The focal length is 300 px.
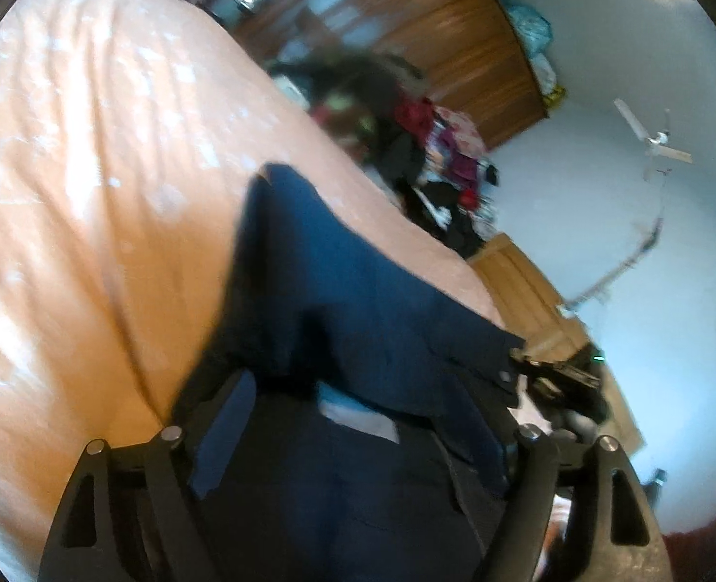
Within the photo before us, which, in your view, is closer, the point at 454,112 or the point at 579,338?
the point at 579,338

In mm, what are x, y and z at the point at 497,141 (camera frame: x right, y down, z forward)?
(1173, -1249, 2077)

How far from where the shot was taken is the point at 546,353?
1194 millimetres

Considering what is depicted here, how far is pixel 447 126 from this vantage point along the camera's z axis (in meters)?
1.627

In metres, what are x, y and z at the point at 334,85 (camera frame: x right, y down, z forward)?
(-0.121, -1.079, 1.300)

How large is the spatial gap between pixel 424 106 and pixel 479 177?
0.672 meters

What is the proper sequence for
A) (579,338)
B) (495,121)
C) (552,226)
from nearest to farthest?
(579,338)
(552,226)
(495,121)

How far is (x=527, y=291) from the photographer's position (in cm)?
142.7

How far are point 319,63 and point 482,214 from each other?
51.90 inches

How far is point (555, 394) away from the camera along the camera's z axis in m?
0.347

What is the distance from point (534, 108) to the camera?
6.057 feet

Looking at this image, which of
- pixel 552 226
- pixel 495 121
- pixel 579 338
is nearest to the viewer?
pixel 579 338

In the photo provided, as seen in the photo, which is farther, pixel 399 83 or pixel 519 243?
pixel 519 243

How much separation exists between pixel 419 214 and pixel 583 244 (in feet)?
3.298

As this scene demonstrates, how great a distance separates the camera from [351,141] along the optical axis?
5.076 feet

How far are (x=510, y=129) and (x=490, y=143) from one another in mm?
237

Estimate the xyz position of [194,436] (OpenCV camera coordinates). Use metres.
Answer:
(-0.043, 0.039, 0.064)

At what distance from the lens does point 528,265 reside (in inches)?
59.60

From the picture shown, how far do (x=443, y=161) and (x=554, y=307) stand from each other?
1089 mm

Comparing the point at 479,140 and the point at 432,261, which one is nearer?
the point at 432,261

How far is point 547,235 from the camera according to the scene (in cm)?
153.6

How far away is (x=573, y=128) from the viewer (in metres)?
1.672

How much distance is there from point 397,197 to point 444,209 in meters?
0.280
